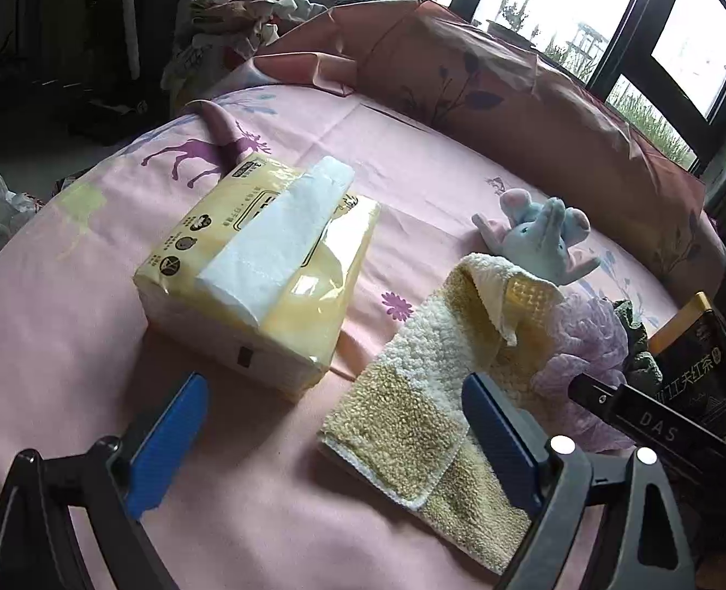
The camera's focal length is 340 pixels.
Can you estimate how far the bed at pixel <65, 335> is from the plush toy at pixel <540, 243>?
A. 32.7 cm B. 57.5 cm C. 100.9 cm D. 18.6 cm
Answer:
A. 32.7 cm
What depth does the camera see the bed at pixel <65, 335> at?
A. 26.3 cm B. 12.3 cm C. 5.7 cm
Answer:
B. 12.3 cm
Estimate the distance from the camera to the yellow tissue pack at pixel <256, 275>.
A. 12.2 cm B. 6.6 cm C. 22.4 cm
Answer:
A. 12.2 cm
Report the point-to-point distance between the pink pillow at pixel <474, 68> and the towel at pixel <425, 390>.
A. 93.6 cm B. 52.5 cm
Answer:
B. 52.5 cm
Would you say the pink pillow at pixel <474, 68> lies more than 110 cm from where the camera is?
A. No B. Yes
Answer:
A. No
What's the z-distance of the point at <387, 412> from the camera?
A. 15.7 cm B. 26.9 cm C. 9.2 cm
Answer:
A. 15.7 cm
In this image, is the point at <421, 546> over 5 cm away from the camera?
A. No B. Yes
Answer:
B. Yes
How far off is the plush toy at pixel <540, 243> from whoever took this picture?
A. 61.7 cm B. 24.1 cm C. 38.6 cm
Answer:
B. 24.1 cm
